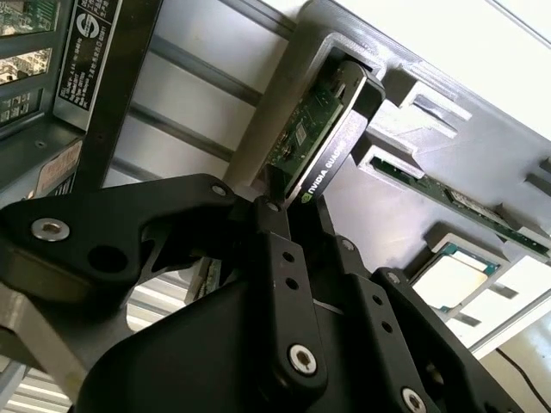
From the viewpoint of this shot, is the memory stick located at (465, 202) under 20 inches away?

yes

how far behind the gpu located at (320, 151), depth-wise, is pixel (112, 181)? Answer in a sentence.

Along the depth axis, pixel (112, 181) lies beyond the gpu located at (320, 151) by 3.6 inches.

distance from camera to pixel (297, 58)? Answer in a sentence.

Judging by eye, pixel (297, 58) is 6.7 inches from the camera.

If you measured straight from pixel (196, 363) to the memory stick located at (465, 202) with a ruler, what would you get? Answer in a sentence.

The distance of pixel (196, 363) from the memory stick located at (465, 202) is about 7.6 inches.

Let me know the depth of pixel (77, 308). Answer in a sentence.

Measured from the camera, pixel (77, 308) is 2.5 inches away.

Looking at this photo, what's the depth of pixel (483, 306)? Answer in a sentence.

Relative to the camera, pixel (483, 306) sits at a depth of 10.9 inches.

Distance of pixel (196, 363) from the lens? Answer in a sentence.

Pixel (196, 363) lies at roughly 2.4 inches from the camera.

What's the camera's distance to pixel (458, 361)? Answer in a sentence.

From the viewpoint of this photo, pixel (458, 361) is 3.3 inches away.

